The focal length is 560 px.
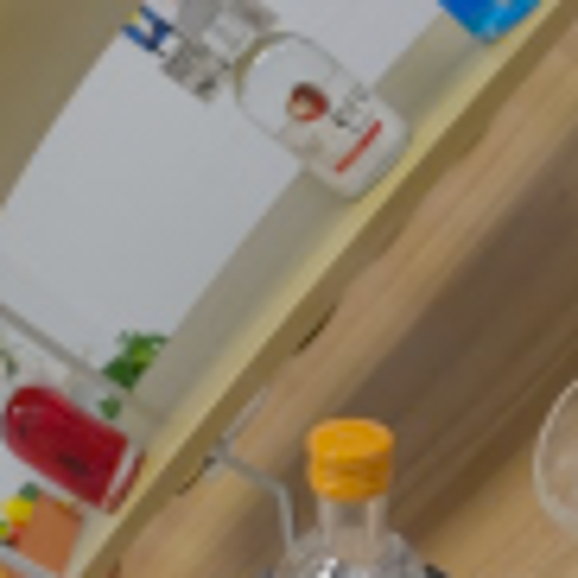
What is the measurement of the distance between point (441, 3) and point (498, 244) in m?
0.263

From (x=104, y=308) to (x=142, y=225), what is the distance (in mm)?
370

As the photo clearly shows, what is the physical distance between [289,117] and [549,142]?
0.351 m

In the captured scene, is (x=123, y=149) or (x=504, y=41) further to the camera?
(x=123, y=149)

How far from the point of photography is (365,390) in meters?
0.456

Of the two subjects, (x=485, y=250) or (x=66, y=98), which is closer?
(x=66, y=98)

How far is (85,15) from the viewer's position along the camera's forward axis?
26.1cm

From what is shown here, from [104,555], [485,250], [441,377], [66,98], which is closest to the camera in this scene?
[104,555]

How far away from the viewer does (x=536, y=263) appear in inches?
14.19

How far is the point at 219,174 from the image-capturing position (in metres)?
1.999

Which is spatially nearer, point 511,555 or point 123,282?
point 511,555

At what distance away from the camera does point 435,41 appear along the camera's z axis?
0.947 feet

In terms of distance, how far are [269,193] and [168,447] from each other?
1.865 metres

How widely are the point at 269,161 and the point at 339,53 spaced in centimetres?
47.5

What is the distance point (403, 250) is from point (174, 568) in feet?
1.403

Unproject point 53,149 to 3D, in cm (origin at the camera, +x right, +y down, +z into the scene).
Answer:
(-89.2, -52.8, 191.9)

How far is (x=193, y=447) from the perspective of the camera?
0.208m

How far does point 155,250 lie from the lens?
2.069m

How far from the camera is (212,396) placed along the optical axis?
20.8 cm

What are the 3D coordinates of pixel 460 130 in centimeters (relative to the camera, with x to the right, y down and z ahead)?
(5.8, -5.5, 17.8)

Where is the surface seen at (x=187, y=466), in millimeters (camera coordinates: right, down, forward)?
(-41, 70, 211)

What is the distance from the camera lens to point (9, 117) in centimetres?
26.5

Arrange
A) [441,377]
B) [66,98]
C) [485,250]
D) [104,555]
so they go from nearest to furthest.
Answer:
[104,555]
[66,98]
[441,377]
[485,250]
